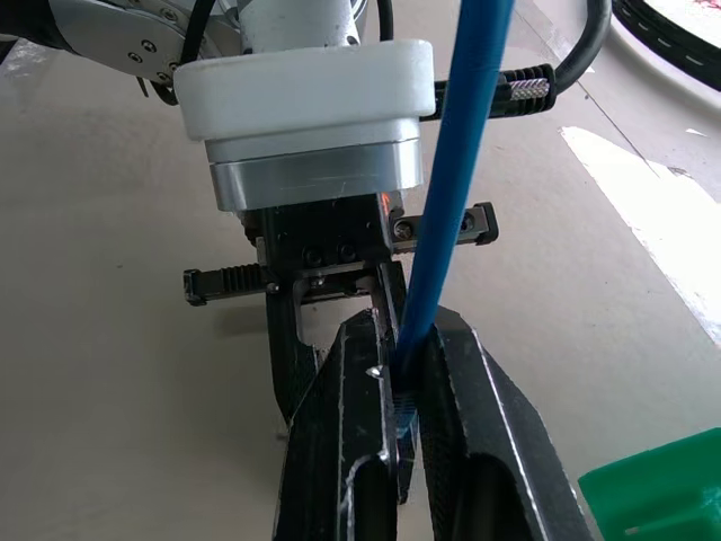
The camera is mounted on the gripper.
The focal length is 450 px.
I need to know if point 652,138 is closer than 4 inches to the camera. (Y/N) N
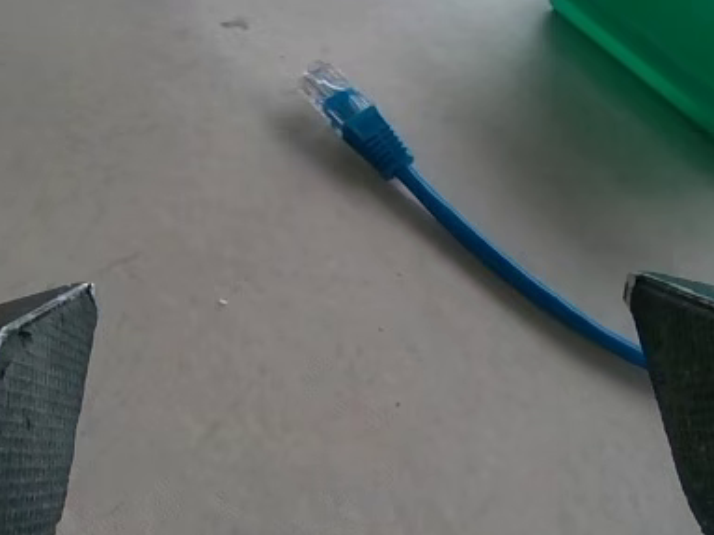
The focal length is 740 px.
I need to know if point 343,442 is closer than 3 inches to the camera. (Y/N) N
